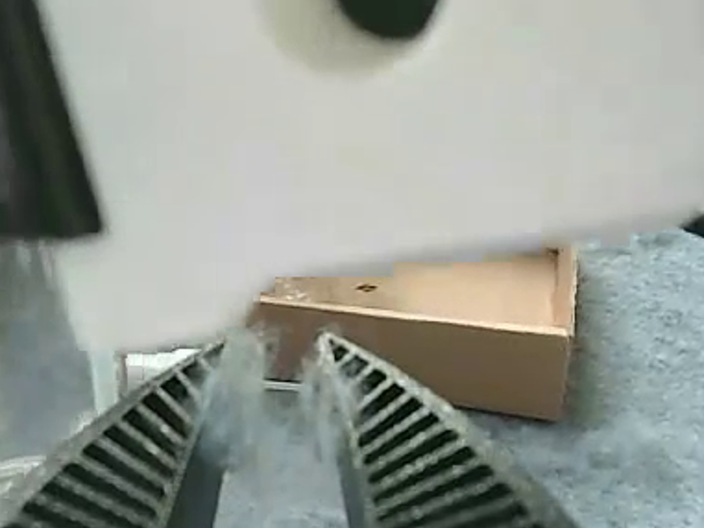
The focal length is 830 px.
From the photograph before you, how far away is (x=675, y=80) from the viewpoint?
1.92 inches

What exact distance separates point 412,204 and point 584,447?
312mm

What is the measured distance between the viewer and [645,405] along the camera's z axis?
368mm

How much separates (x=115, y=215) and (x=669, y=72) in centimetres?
3.6

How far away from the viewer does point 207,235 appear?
55 mm

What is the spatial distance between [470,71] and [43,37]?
2.7 cm

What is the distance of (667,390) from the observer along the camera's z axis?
0.38 m

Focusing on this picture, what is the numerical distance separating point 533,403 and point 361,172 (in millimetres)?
288

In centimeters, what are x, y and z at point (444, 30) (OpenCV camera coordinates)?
(0.5, -1.4, 4.9)

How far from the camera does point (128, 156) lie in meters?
0.05

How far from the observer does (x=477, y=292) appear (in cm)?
44.4

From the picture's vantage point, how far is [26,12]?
52 millimetres

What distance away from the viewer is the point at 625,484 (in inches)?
12.76

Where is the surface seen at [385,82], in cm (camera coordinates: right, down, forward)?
(0.2, -1.1, 5.1)

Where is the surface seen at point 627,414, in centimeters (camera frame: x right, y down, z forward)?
(11.3, 6.2, 36.2)

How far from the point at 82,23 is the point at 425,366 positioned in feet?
0.94

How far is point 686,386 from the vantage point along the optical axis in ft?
1.25

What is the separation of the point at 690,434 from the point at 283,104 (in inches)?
13.37
